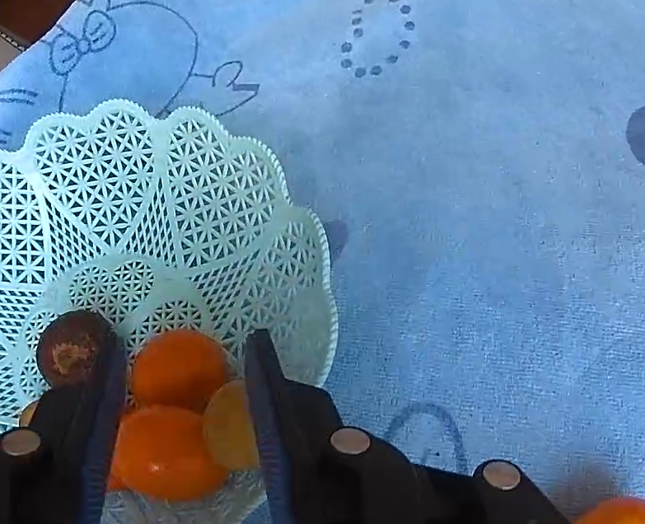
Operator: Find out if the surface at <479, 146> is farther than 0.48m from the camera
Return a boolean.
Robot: false
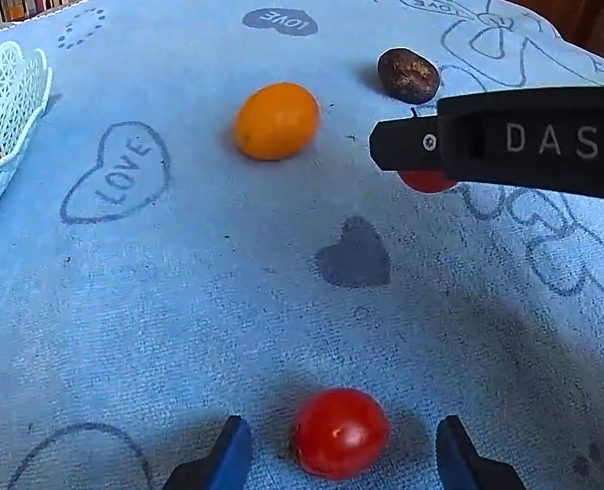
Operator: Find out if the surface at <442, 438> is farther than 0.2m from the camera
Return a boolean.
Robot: false
